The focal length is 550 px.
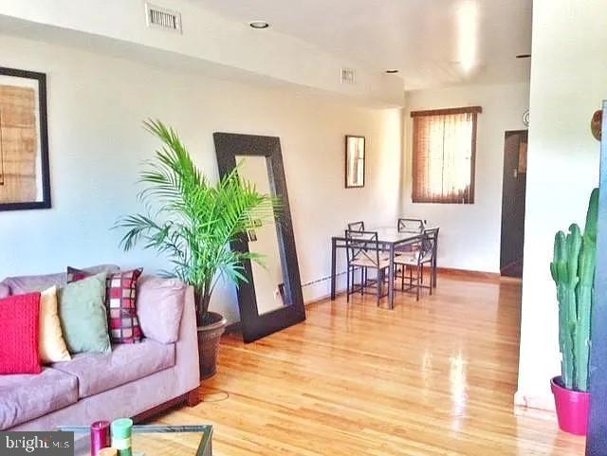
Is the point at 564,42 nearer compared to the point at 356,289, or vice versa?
the point at 564,42

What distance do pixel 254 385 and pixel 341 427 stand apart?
2.61ft

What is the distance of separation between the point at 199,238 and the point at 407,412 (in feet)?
5.43

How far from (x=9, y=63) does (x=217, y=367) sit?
2.33 meters

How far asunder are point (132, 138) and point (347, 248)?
2.84 metres

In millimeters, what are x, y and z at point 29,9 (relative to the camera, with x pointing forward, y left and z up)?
(2770, 1376, 1097)

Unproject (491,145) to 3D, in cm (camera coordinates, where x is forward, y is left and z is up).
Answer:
(700, -239, 105)

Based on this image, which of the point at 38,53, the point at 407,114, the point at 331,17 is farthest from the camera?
the point at 407,114

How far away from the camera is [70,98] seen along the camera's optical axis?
3.45m

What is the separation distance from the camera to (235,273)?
3.69 m

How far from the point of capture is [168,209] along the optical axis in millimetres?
4109

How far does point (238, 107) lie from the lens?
4781 millimetres

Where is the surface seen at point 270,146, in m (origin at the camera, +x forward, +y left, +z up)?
(5.06, 0.30, 0.75)

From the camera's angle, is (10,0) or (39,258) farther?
(39,258)

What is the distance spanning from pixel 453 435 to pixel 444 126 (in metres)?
5.14

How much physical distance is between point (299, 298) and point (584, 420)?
2.80 meters

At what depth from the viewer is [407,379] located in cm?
374

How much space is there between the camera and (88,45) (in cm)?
340

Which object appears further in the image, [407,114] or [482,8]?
[407,114]

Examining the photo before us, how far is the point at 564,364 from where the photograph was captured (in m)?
2.91

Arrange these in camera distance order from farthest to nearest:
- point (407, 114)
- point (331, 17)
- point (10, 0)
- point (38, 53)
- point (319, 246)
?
1. point (407, 114)
2. point (319, 246)
3. point (331, 17)
4. point (38, 53)
5. point (10, 0)

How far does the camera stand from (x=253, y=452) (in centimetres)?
276

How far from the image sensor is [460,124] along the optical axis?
7.18 metres
